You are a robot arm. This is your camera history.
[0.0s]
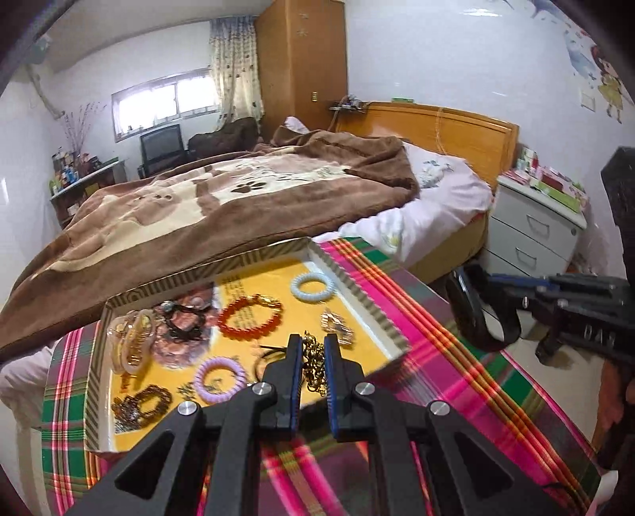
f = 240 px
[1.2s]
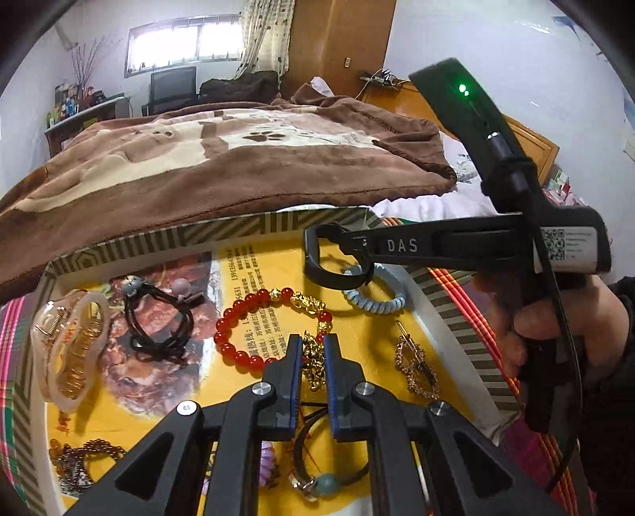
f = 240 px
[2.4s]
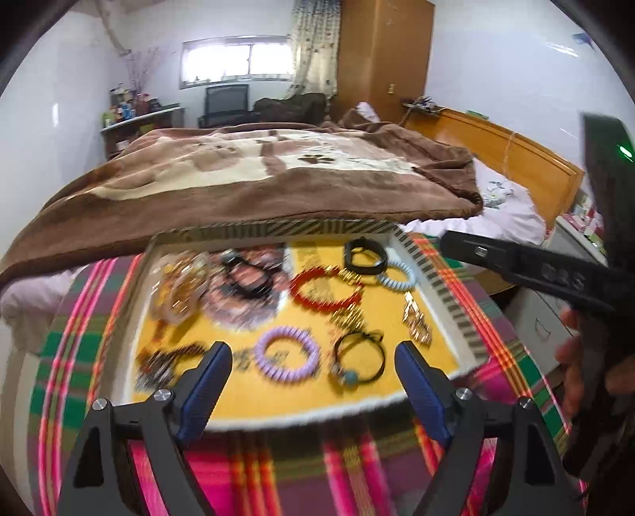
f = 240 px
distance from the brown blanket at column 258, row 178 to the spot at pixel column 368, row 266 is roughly 47 centimetres
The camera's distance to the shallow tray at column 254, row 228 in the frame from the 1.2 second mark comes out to 20 centimetres.
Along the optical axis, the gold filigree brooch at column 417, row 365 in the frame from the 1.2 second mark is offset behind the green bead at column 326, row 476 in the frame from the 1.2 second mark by 6 centimetres.
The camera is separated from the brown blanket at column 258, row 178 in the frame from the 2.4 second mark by 61 centimetres.
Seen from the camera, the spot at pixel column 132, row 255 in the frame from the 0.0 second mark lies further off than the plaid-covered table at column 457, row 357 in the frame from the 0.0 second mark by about 27 centimetres.
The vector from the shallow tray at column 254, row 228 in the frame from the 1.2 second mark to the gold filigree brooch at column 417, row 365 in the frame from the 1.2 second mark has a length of 17 centimetres.
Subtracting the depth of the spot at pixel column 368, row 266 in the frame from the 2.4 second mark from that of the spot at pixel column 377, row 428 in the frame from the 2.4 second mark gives -11 centimetres.
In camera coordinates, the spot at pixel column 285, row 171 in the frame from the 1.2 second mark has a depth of 48 centimetres.
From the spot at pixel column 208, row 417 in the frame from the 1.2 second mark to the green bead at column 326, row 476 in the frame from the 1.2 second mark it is 7 centimetres.
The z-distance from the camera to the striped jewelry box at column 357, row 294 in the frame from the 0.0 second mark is 27 centimetres.
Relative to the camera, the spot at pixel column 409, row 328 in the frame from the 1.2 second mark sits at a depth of 18 centimetres.
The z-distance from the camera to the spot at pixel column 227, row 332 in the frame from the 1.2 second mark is 15 centimetres.
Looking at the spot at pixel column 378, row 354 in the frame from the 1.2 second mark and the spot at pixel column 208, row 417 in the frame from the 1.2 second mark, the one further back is the spot at pixel column 378, row 354 in the frame from the 1.2 second mark.
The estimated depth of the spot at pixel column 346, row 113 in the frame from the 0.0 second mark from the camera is 166 centimetres.
